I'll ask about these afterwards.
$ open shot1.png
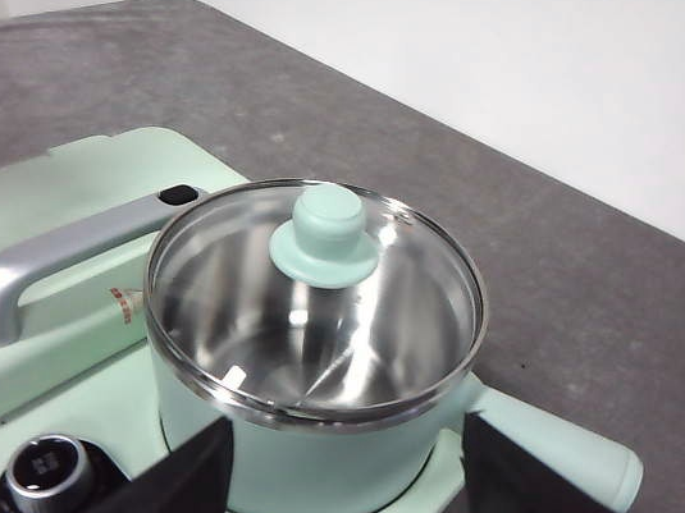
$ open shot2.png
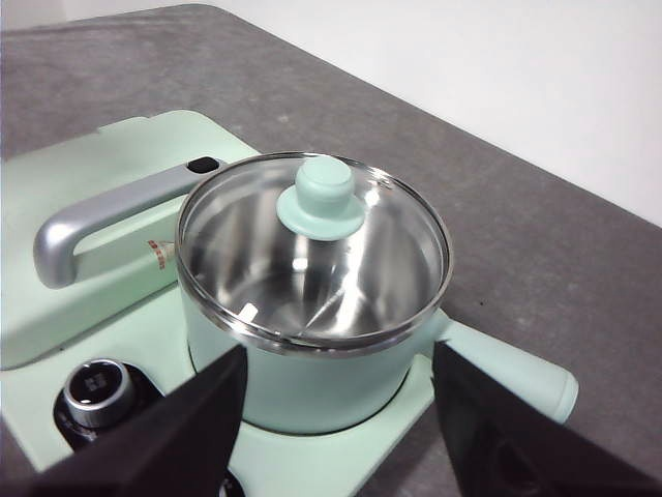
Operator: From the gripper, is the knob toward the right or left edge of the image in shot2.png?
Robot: Left
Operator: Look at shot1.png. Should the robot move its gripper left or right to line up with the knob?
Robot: Left
